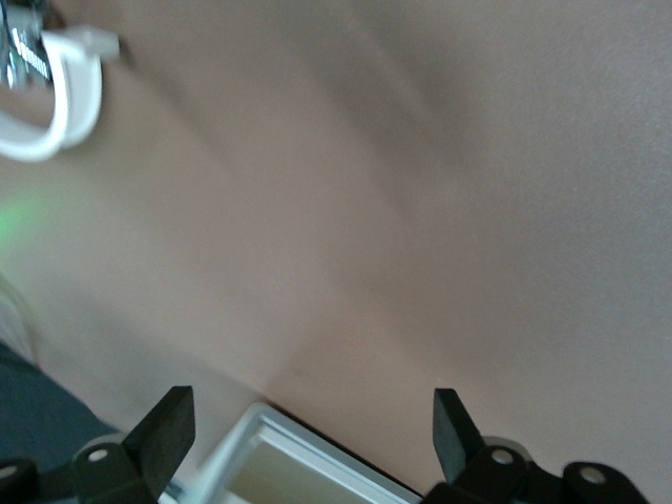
Is the white C-shaped clamp leftwards compared to the claw?
Yes
How far forward, along the gripper's axis, is the white C-shaped clamp from the tips of the jaws? A rough figure will do. Tell me briefly.
About 5 cm.
How far do you have to raise or lower the gripper, in its own frame, to point straight at the white C-shaped clamp? A rough figure will do. Answer in a sentence.
It's 16 cm up.
